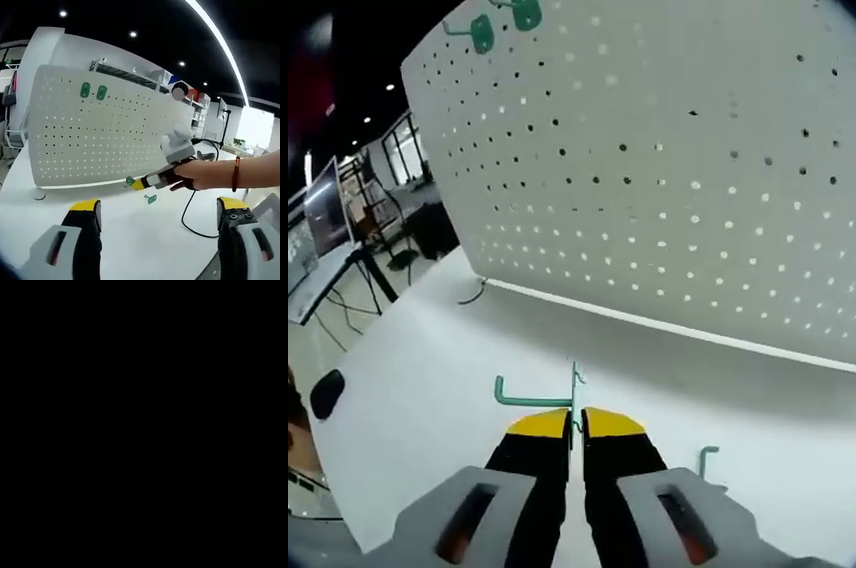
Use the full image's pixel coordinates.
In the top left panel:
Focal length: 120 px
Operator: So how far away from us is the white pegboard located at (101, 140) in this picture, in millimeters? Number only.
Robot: 385
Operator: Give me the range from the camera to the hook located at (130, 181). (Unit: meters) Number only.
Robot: 0.311
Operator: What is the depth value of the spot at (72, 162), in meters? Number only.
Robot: 0.345
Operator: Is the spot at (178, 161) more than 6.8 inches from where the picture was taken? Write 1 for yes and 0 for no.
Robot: 1
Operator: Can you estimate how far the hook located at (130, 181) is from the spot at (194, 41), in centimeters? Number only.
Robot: 311.6
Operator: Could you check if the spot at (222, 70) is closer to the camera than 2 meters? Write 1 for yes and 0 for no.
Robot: 0
